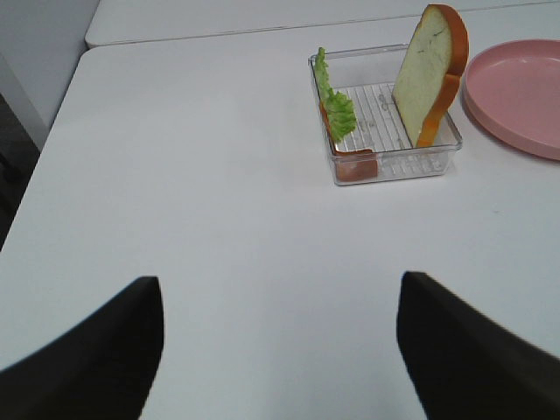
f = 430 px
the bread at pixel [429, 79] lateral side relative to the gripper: right
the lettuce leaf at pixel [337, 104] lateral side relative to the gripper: right
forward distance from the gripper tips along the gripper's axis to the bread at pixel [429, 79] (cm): 36.4
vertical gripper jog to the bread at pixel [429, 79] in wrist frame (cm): 2.0 up
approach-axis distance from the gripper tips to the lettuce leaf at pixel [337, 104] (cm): 38.8
